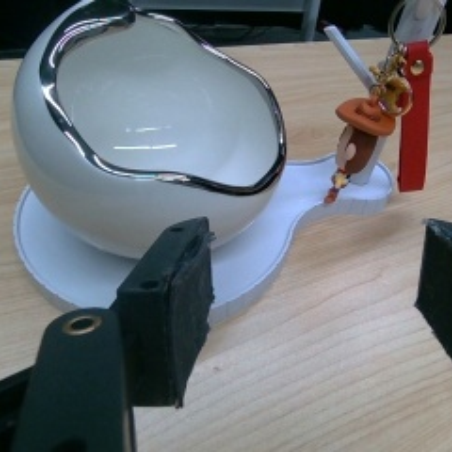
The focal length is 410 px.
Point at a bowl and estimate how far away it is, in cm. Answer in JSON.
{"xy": [151, 129], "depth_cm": 25.4}
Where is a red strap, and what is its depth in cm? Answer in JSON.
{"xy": [413, 145], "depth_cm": 27.0}
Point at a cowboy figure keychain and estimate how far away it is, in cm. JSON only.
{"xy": [370, 113], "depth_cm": 24.0}
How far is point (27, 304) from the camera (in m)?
0.216
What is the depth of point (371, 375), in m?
0.218
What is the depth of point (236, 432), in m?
0.189
